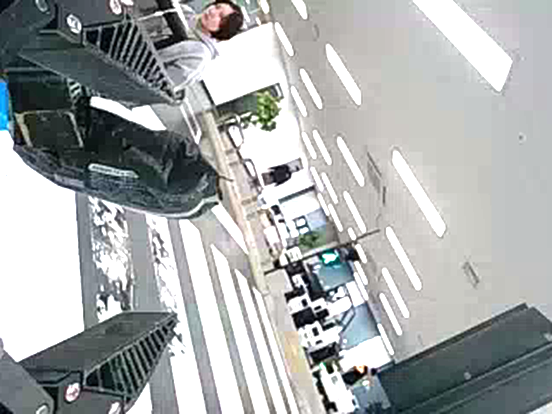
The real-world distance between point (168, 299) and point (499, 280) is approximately 3.01 metres.
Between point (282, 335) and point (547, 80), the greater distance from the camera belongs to point (282, 335).
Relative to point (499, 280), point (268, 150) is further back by 4.86 metres.
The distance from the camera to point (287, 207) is 8.39 metres.
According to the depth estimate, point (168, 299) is 2.86 metres from the camera.
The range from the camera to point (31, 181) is 0.60 metres.
